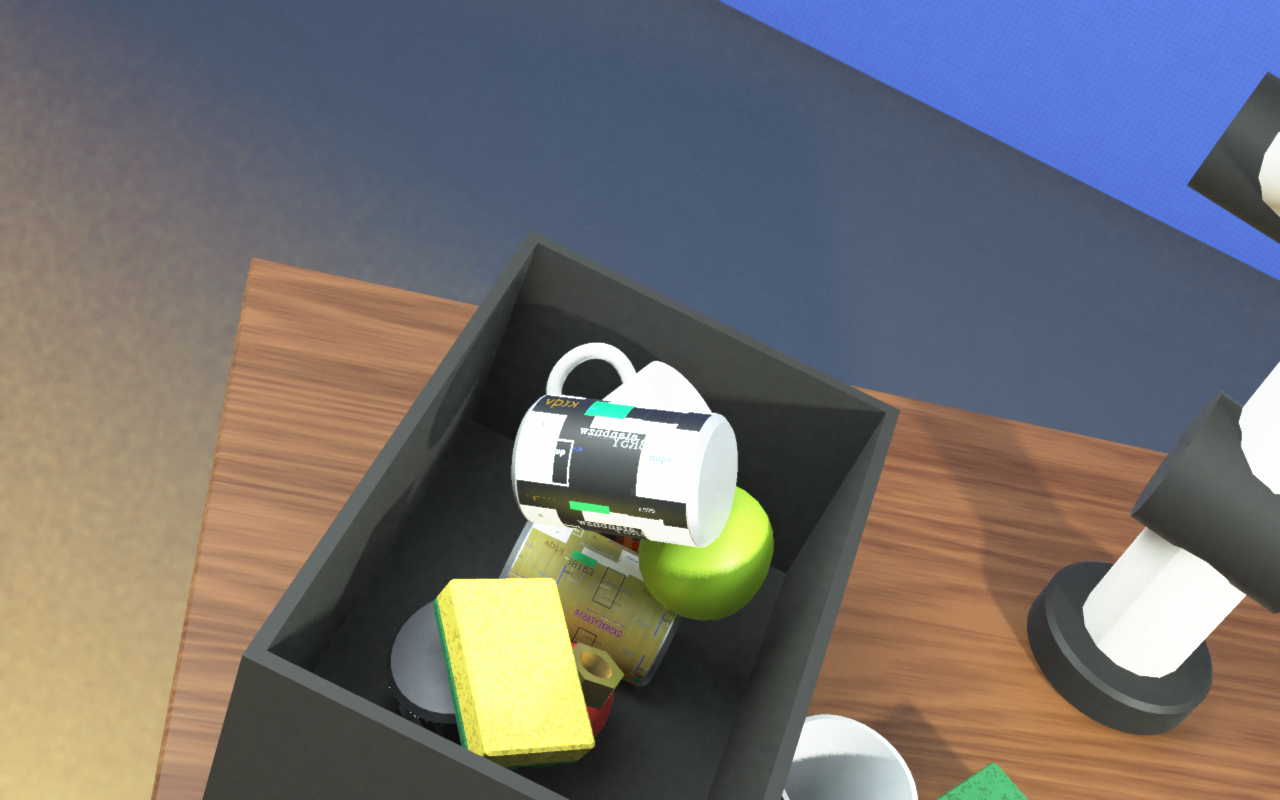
A straight line from the can at (598, 595) to the sponge at (513, 672) would be 127 mm long.
Weighing pixel (690, 702) against the sponge at (513, 672) for camera distance, the nearer is the sponge at (513, 672).
Pixel (591, 628) sits 994 mm from the camera.
Looking at pixel (286, 728) and the nut at (596, 674), the camera sits closer to pixel (286, 728).
